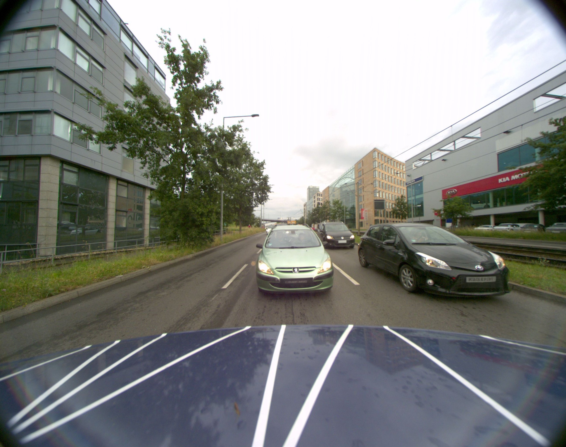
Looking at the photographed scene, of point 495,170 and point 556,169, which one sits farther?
point 495,170

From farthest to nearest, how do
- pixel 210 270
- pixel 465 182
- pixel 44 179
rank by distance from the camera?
pixel 465 182
pixel 44 179
pixel 210 270

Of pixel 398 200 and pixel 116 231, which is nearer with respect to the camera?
pixel 116 231

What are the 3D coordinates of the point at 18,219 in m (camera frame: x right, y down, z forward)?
(-24.87, -0.63, 18.63)

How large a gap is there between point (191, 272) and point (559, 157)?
2941cm

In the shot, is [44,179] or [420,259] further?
[44,179]

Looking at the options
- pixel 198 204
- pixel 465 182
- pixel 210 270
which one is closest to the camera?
pixel 210 270

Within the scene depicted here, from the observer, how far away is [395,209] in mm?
40430

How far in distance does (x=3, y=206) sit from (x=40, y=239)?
25.0ft

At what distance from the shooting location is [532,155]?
60.2 feet

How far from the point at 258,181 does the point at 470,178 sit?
38581mm

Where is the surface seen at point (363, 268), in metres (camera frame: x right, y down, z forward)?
(2.66, 1.43, 6.68)

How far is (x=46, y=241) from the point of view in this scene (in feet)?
49.1

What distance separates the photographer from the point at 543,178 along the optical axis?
1694cm

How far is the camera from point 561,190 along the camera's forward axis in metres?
18.2

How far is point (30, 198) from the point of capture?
1533 cm

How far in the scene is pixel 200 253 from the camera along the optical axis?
36.9 feet

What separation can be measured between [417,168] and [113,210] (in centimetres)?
6048

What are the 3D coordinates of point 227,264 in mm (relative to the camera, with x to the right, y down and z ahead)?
(-2470, 1692, 8634)

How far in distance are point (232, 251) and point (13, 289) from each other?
8573 millimetres

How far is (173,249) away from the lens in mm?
10996

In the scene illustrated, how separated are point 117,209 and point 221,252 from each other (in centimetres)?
1655

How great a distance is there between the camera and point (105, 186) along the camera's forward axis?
779 inches
